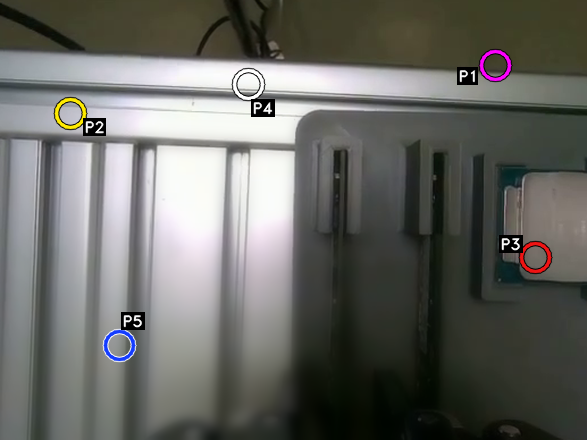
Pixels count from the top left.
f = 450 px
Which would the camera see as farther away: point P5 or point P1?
Point P1.
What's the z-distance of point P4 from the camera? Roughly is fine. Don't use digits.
One hundred ninety millimetres.
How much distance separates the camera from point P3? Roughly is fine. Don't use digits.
One hundred sixty-eight millimetres.
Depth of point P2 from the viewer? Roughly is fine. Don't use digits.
One hundred ninety-one millimetres.
